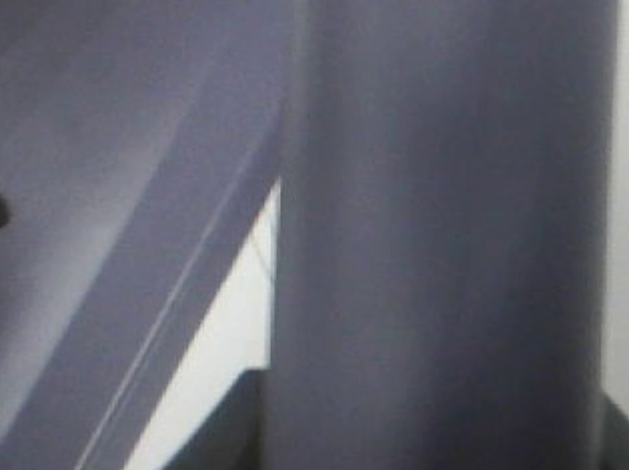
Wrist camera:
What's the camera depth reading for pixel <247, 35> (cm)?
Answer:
29.0cm
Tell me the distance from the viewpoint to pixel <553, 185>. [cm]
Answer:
8.9cm
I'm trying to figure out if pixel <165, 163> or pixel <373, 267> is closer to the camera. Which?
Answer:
pixel <373, 267>
